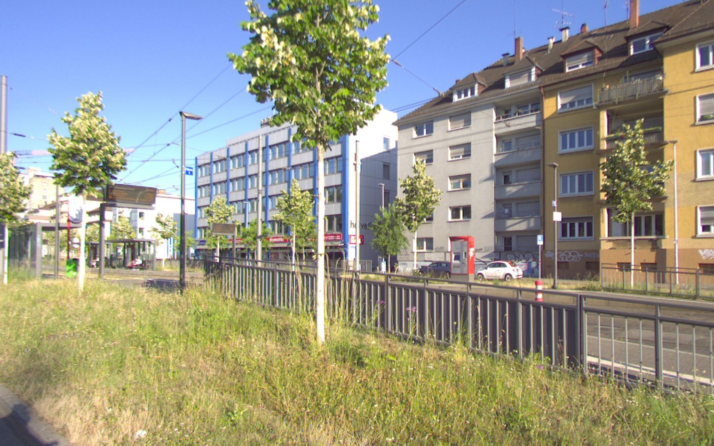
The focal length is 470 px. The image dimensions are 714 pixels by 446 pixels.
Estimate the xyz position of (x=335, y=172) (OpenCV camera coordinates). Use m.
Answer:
(-2.43, -5.69, 54.92)

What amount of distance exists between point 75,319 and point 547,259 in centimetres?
3387

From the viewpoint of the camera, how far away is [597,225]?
33.8 metres

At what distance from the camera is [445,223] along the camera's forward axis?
43285 mm

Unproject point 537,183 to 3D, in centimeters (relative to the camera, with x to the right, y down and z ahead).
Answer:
(1463, -309, 3727)

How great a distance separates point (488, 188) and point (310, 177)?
28795 millimetres

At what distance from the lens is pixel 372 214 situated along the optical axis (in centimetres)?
5594

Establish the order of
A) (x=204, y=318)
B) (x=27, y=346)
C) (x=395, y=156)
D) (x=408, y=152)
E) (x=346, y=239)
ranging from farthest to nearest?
(x=395, y=156)
(x=346, y=239)
(x=408, y=152)
(x=204, y=318)
(x=27, y=346)

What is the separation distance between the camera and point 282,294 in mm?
8712

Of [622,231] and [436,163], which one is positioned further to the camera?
[436,163]

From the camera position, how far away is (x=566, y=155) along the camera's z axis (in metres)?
35.7

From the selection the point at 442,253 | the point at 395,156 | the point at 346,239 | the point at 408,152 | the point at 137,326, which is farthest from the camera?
the point at 395,156

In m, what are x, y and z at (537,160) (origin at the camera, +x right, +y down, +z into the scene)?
(14.69, -4.90, 37.46)

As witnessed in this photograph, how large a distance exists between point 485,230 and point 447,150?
8461 mm

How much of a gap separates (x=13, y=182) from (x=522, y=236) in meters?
34.0

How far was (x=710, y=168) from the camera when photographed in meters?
27.1

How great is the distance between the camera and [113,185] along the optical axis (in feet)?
45.6

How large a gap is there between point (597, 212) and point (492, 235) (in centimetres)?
872

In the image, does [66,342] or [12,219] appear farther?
[12,219]

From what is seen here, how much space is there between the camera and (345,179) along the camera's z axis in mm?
53227

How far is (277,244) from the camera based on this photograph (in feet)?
203

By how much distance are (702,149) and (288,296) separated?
29.5 meters

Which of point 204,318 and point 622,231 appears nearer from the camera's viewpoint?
point 204,318
